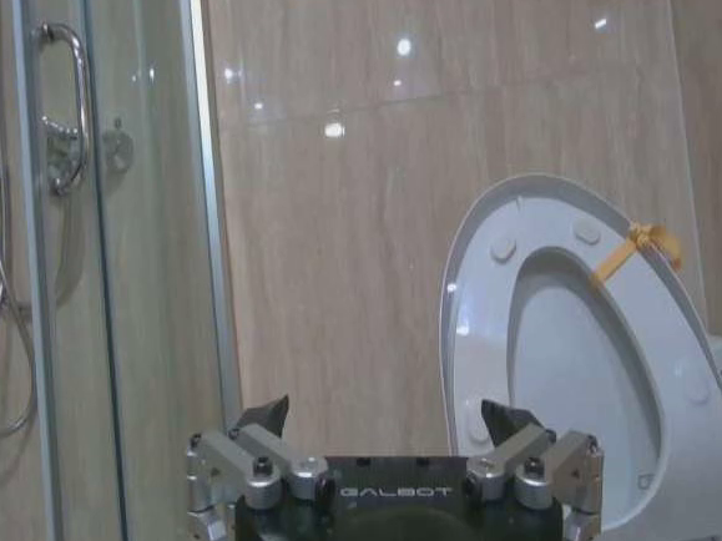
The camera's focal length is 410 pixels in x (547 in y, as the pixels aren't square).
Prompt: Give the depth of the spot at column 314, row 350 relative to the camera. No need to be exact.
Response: Roughly 86cm

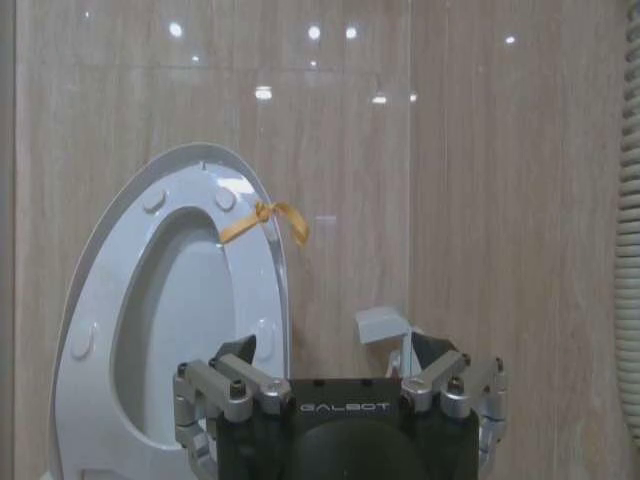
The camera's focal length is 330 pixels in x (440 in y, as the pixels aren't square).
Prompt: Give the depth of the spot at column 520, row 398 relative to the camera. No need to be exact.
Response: Roughly 36cm

